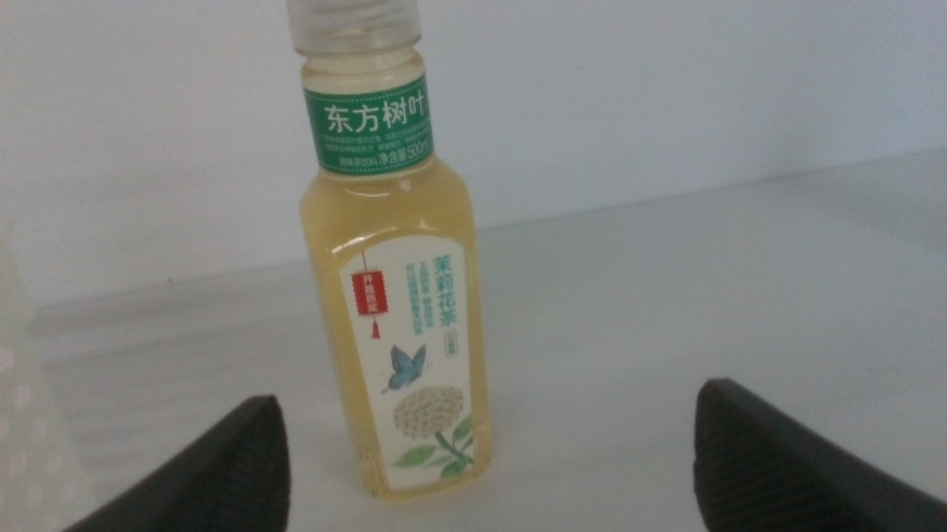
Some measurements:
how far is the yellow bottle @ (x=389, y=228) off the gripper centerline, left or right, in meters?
left: 0.032m
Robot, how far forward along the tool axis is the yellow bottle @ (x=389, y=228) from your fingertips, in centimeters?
11.4cm
